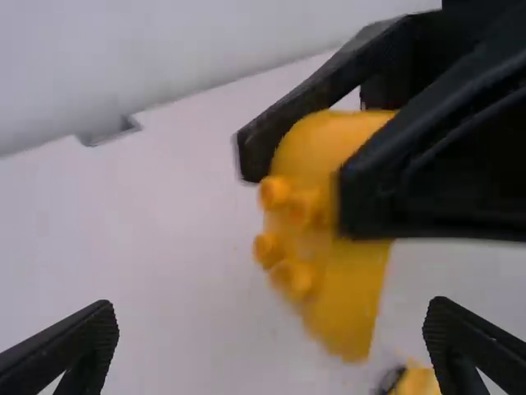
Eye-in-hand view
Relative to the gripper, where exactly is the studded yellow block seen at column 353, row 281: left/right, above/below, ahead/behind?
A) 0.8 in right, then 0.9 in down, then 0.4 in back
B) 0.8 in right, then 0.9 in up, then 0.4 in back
B
